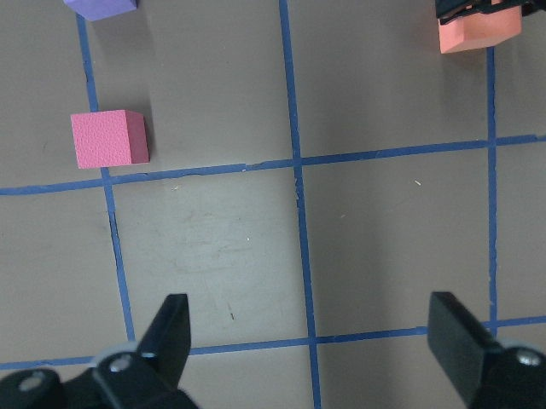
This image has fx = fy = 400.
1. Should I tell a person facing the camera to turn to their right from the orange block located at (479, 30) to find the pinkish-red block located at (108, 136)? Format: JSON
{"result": "yes"}
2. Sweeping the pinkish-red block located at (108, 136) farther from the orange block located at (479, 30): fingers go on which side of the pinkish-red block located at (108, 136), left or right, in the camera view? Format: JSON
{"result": "right"}
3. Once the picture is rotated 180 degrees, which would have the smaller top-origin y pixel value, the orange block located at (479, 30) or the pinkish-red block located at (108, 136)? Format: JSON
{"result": "the pinkish-red block"}
